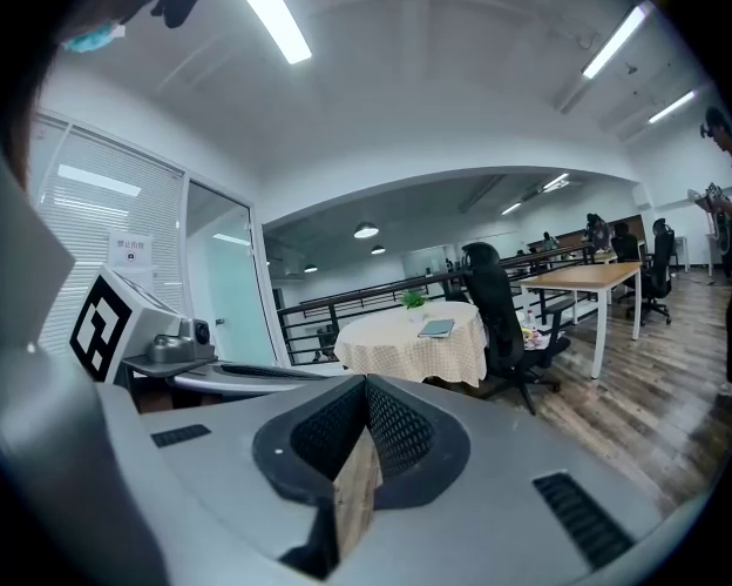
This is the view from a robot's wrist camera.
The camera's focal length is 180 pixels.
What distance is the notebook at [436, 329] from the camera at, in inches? around 32.8 in
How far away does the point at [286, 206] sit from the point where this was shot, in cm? around 200.2 cm
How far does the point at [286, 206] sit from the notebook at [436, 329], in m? around 2.204 m
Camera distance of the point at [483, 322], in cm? around 98.8 cm
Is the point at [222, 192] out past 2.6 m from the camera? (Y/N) N
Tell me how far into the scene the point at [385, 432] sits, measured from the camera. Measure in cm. around 8.3 cm
